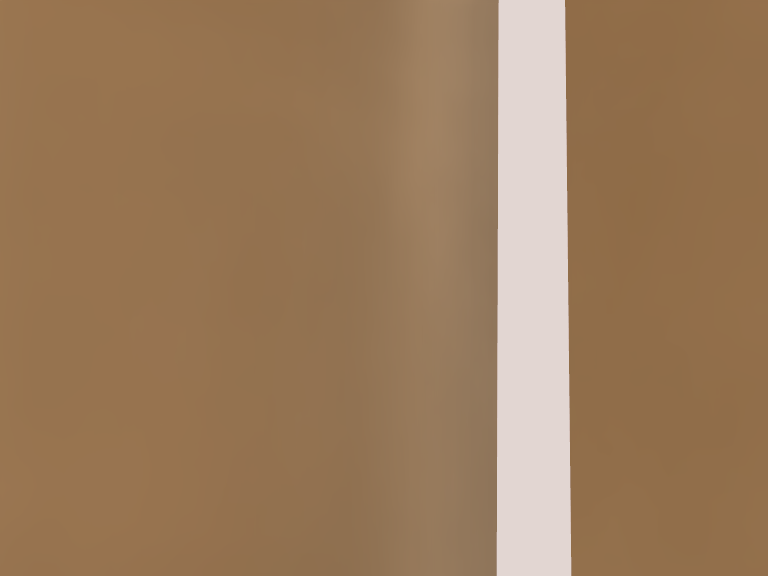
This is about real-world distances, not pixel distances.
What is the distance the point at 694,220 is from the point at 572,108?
93 millimetres

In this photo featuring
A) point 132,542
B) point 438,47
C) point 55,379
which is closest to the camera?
point 55,379

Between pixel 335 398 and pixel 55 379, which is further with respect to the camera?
pixel 335 398

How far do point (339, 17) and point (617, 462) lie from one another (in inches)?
11.76

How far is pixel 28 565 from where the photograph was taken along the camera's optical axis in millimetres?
233

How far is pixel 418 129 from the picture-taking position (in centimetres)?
46.3

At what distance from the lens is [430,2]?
0.487 meters

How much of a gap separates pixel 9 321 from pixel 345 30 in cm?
26.4

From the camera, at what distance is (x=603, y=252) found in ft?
1.120

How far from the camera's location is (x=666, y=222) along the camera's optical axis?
1.065 feet

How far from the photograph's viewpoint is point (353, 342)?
39.0cm

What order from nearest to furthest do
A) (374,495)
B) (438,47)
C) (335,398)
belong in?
(335,398), (374,495), (438,47)

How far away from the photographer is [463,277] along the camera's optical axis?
0.505 metres

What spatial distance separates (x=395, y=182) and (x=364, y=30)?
9.8 centimetres

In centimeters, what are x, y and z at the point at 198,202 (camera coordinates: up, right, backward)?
(4.0, -8.6, -30.2)

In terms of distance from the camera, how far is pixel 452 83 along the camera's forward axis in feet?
1.665

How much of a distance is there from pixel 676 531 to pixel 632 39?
0.250 m

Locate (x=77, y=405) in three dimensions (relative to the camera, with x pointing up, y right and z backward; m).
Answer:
(-0.045, -0.118, -0.250)

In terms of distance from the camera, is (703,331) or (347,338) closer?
(703,331)

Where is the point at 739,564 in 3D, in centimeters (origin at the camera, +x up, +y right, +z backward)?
(-12.3, 15.8, -28.9)

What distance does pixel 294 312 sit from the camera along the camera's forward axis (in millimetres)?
350

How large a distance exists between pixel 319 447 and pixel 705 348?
8.03 inches

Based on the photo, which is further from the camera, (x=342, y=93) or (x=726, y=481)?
(x=342, y=93)
